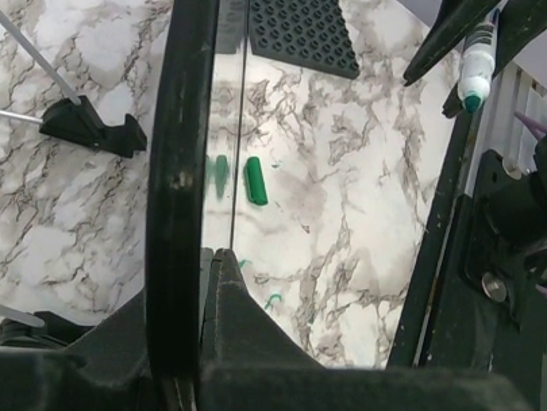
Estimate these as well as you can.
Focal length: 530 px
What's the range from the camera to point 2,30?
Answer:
Roughly 0.377 m.
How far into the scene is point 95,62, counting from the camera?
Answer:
Roughly 0.403 m.
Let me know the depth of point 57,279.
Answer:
Roughly 0.321 m.
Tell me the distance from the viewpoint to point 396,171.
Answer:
Roughly 0.547 m.
